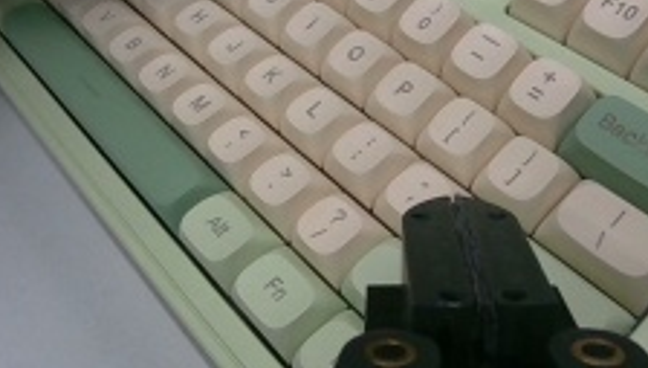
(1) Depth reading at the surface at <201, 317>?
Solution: 5.9 inches
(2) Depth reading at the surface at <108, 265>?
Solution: 7.6 inches
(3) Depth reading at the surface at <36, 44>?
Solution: 8.5 inches
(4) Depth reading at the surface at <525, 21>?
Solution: 6.3 inches
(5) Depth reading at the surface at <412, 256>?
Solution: 3.4 inches
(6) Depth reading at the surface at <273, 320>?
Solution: 5.3 inches
